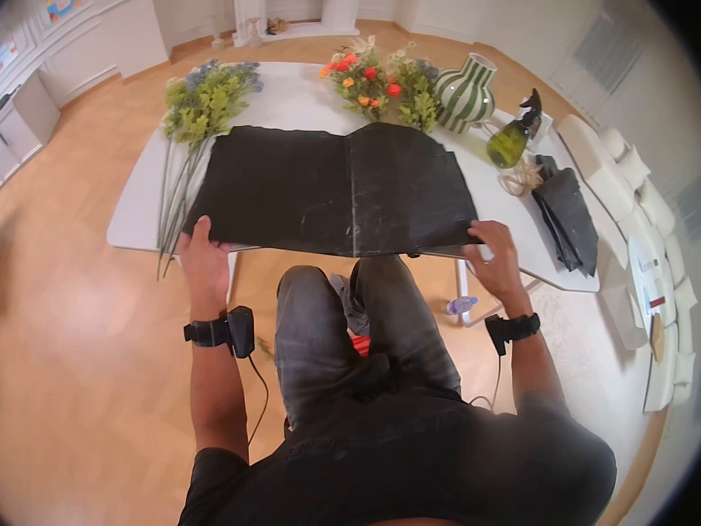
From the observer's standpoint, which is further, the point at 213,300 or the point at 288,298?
the point at 288,298

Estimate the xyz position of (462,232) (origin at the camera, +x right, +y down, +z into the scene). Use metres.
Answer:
(0.196, -0.052, 0.442)

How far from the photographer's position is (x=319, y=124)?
498 mm

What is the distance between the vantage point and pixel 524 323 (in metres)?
0.355

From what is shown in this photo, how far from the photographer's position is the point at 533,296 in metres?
1.318

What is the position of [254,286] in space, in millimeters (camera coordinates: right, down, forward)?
(-405, 98, 1091)

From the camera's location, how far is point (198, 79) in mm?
447

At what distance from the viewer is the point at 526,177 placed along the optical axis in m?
0.547

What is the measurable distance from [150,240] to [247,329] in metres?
0.239

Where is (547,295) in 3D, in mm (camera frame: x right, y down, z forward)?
(1271, 205, 1377)

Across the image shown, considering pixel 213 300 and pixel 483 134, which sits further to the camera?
pixel 483 134

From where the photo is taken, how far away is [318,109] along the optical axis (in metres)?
0.517

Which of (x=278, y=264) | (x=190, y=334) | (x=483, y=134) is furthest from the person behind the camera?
(x=278, y=264)

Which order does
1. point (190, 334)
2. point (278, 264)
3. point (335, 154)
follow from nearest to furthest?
point (190, 334) < point (335, 154) < point (278, 264)

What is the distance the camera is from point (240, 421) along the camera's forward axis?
32.4 centimetres

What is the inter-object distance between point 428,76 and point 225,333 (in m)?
0.680

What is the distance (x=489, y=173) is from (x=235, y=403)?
0.681 m

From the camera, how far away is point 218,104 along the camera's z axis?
0.429 metres

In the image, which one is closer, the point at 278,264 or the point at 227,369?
the point at 227,369

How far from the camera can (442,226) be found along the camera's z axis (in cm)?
43.2

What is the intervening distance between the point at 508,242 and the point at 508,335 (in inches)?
6.04

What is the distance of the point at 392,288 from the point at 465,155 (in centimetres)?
35.5

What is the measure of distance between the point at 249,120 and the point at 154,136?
0.225 metres
